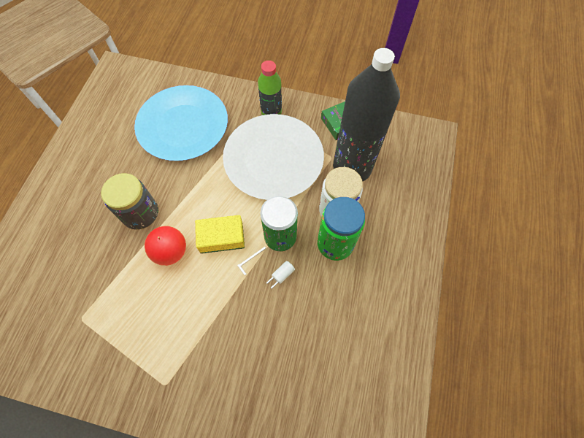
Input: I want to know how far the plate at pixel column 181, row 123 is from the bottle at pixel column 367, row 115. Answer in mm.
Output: I'd say 466 mm.
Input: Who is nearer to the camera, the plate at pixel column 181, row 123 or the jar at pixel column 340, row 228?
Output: Pretty sure it's the jar.
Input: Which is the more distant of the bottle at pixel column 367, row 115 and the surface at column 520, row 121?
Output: The surface at column 520, row 121 is more distant.
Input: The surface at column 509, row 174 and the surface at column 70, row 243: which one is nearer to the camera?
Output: Should be the surface at column 70, row 243.
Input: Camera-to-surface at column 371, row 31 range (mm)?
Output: Roughly 2255 mm from the viewpoint.
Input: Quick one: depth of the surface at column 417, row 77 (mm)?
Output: Somewhere near 2116 mm.
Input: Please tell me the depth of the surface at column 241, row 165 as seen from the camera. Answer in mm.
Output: 848 mm from the camera.
